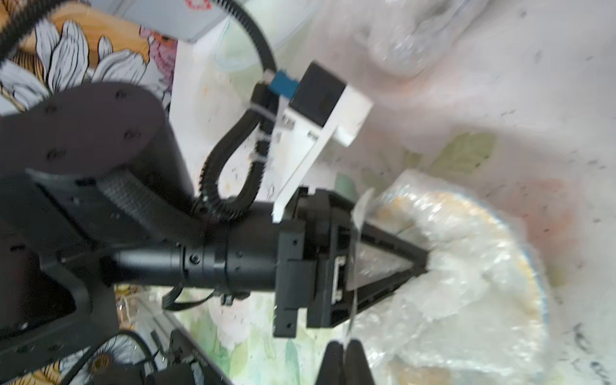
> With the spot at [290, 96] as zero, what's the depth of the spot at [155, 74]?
Roughly 465 millimetres.
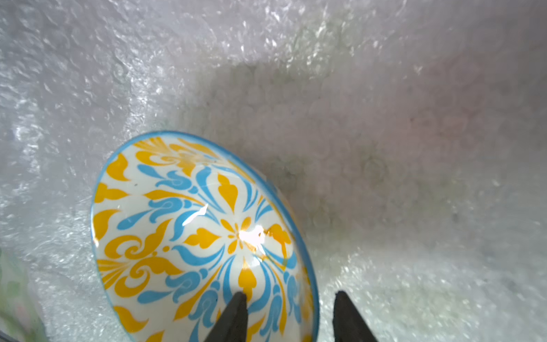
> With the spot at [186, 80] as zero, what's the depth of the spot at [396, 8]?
Roughly -51 millimetres.
